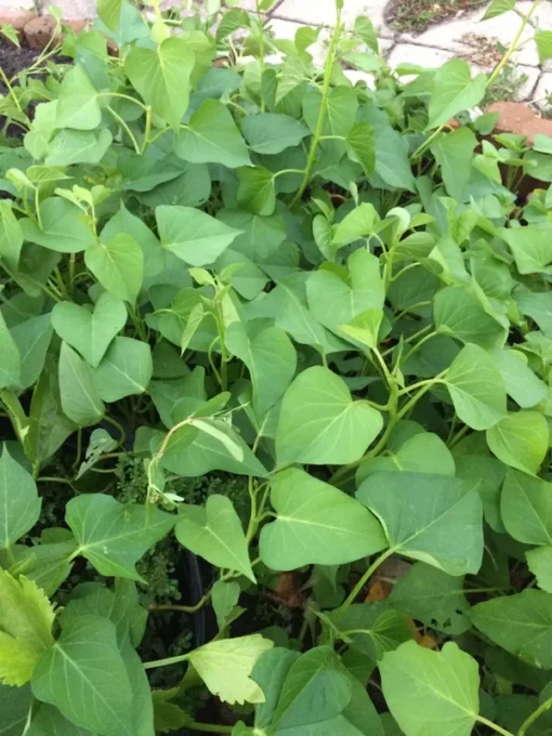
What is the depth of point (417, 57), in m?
2.049
